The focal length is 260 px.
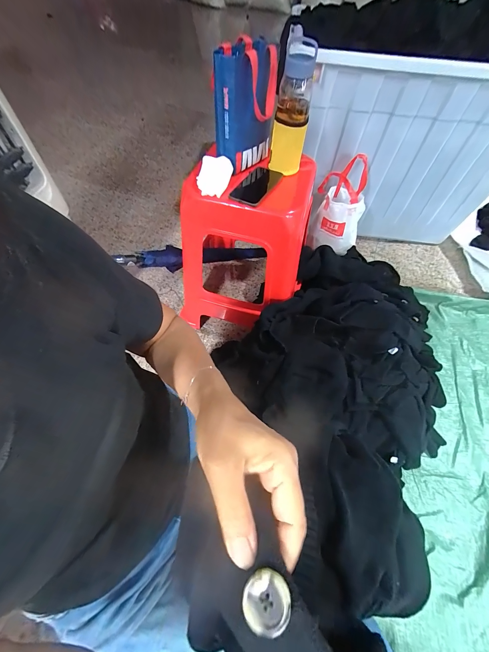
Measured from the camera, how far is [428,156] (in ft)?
3.05

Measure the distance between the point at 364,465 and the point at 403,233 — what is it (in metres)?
1.14

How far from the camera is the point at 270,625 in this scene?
0.14 metres

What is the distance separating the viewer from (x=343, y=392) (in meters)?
0.64

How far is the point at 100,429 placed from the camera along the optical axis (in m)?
0.24

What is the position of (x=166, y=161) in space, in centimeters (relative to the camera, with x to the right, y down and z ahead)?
(-45.7, -96.5, 152.6)

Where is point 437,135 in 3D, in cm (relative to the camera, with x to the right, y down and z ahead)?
(64.7, -63.8, 87.0)

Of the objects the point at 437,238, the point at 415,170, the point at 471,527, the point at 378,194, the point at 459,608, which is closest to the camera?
the point at 459,608

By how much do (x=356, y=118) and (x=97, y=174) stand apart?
4.332ft

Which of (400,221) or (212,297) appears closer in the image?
(212,297)

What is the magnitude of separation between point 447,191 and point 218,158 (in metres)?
0.94

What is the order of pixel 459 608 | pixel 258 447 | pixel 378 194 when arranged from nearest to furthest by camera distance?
pixel 258 447 → pixel 459 608 → pixel 378 194

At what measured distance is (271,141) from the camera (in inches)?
24.32

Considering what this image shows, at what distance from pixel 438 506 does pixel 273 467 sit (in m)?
0.80

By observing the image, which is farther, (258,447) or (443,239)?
(443,239)

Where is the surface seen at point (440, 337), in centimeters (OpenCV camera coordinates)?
(73.5, 4.4, 97.2)

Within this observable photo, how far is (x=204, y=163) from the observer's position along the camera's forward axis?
61.6 cm

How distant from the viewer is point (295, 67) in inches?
19.72

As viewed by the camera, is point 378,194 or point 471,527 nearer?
point 471,527

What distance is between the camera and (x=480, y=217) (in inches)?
49.00

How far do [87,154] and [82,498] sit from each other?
1824mm

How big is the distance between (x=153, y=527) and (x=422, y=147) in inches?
50.87

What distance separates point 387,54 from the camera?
0.69 meters
